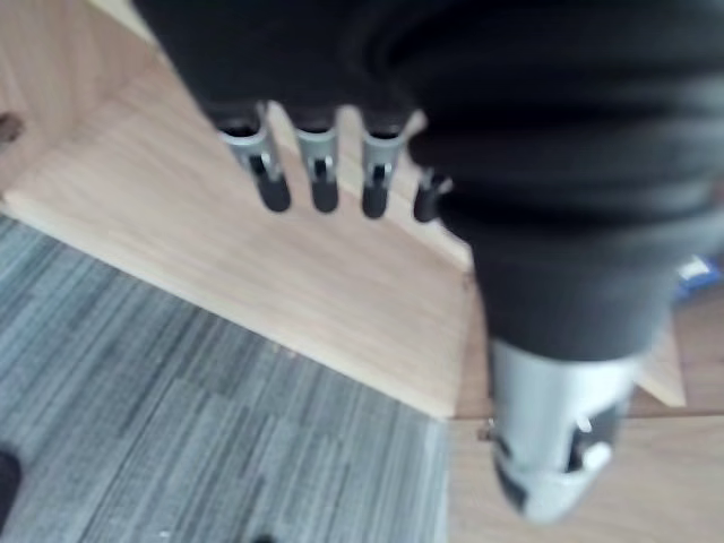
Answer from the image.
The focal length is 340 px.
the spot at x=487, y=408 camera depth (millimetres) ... 665
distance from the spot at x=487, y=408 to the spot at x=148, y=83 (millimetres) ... 838
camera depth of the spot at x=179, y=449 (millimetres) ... 512
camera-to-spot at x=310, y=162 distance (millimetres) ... 135
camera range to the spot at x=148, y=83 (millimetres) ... 574
